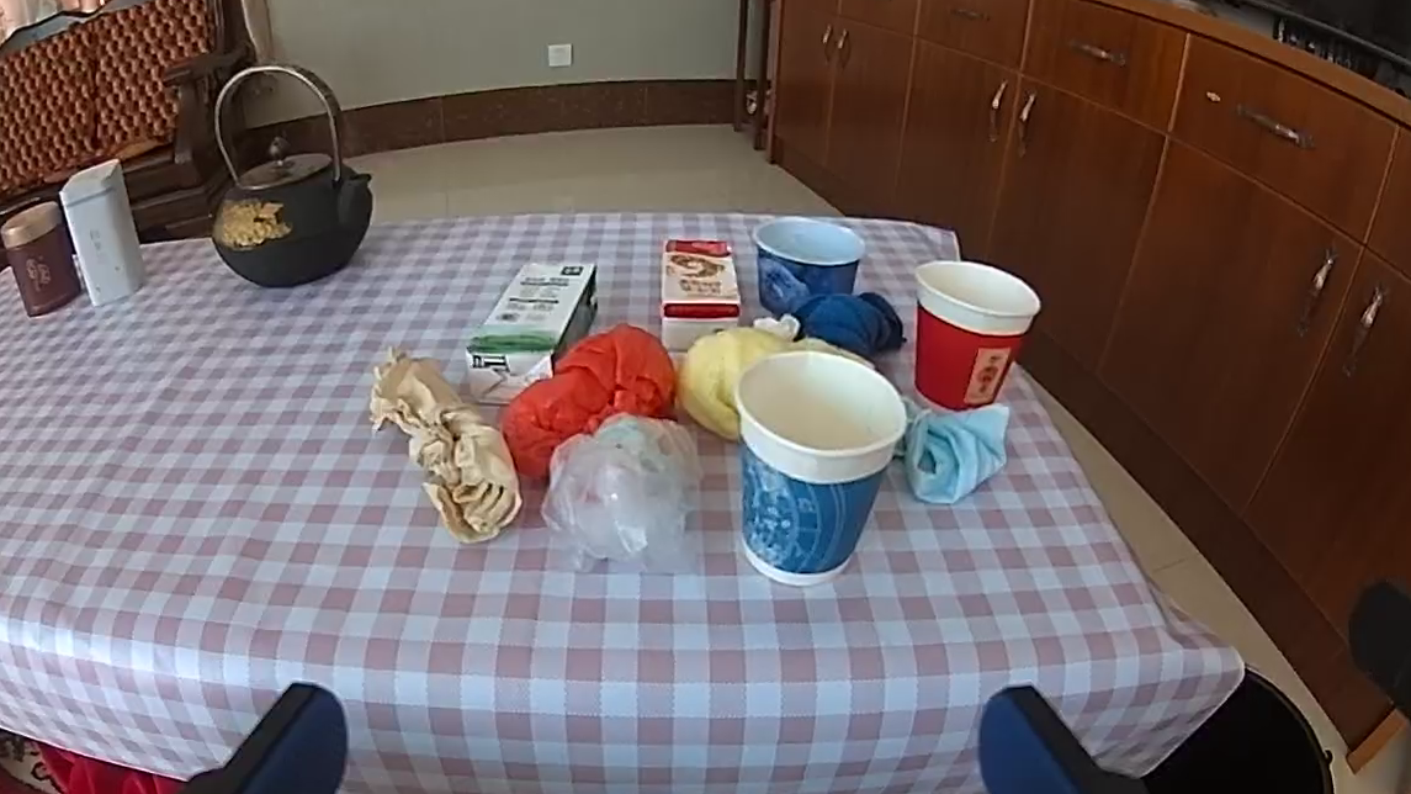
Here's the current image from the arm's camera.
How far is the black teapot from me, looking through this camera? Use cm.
~54.0 cm
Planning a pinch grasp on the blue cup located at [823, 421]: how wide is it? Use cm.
~6.0 cm
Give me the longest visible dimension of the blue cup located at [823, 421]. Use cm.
~10.0 cm
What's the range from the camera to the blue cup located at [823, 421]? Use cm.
~31.2 cm
